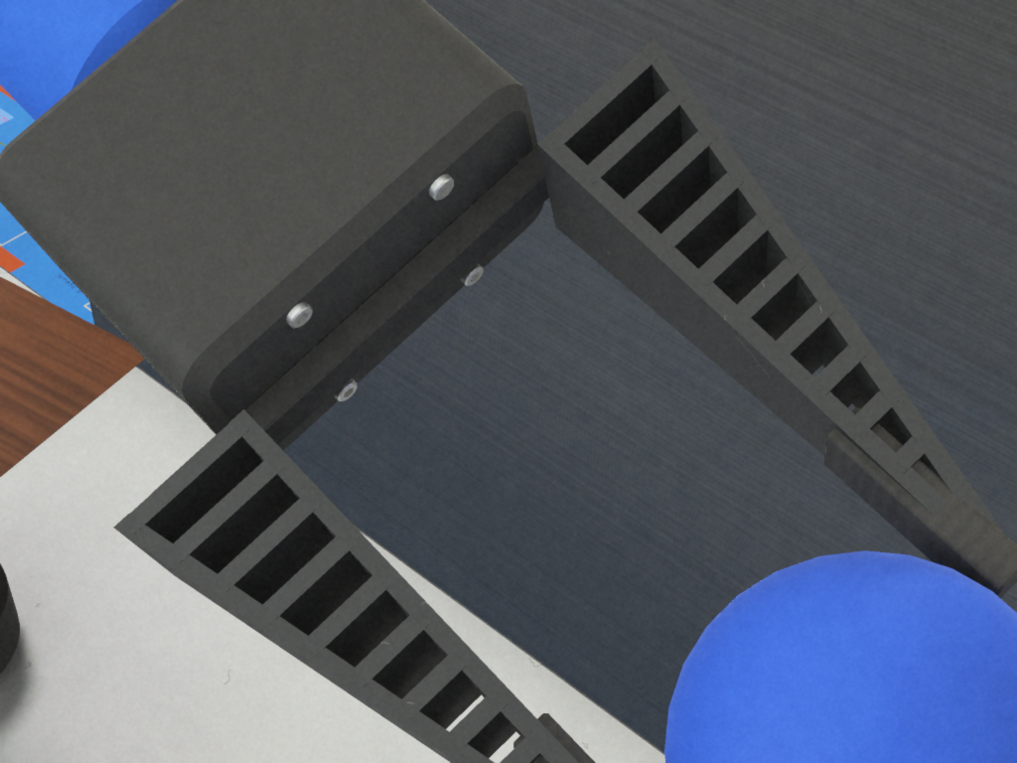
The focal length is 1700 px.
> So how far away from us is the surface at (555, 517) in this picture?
1155 millimeters
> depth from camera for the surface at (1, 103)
2580 millimeters
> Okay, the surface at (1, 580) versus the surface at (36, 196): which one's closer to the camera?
the surface at (36, 196)
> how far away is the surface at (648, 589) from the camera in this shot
1122 millimeters
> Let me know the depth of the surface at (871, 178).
804 millimeters
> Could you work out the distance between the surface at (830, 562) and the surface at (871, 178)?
559 millimeters
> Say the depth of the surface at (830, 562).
272 millimeters
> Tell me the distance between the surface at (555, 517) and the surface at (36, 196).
867 millimeters
